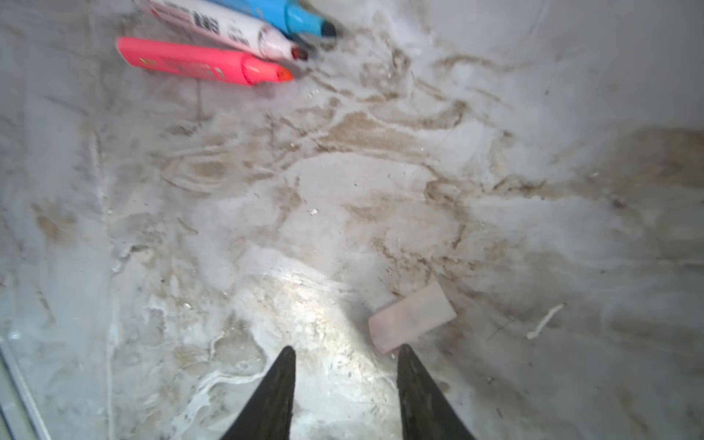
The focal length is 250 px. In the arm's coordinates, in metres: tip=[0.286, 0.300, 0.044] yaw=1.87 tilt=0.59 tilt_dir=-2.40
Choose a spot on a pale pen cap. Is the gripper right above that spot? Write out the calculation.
Pale pen cap: at (411, 318)
Going straight down, the gripper lands at: (363, 333)
Gap right in the image ≈ 0.023 m
Gap up in the image ≈ 0.009 m
Image right, in the arm's axes = (cos(yaw), sin(yaw)) = (cos(1.87), sin(1.87)) = (-0.295, 0.956)
Image up, in the arm's axes = (-sin(yaw), cos(yaw)) = (-0.956, -0.295)
Move = gap right * image right + gap up * image up = 0.023 * (-0.295, 0.956) + 0.009 * (-0.956, -0.295) = (-0.015, 0.019) m
Target = tip + move = (0.286, 0.300) + (-0.015, 0.019) = (0.271, 0.319) m
Distance to move = sqrt((-0.015)^2 + 0.019^2) = 0.024 m
Lined up (within 0.02 m)? 0.024 >= 0.02, so no
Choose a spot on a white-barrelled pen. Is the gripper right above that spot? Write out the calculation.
White-barrelled pen: at (228, 28)
Going straight down, the gripper lands at: (363, 333)
Gap right in the image ≈ -0.067 m
Gap up in the image ≈ 0.144 m
Image right, in the arm's axes = (cos(yaw), sin(yaw)) = (cos(1.87), sin(1.87)) = (-0.295, 0.956)
Image up, in the arm's axes = (-sin(yaw), cos(yaw)) = (-0.956, -0.295)
Move = gap right * image right + gap up * image up = -0.067 * (-0.295, 0.956) + 0.144 * (-0.956, -0.295) = (-0.118, -0.107) m
Target = tip + move = (0.286, 0.300) + (-0.118, -0.107) = (0.168, 0.193) m
Distance to move = sqrt((-0.118)^2 + (-0.107)^2) = 0.159 m
Lined up (within 0.02 m)? 0.159 >= 0.02, so no
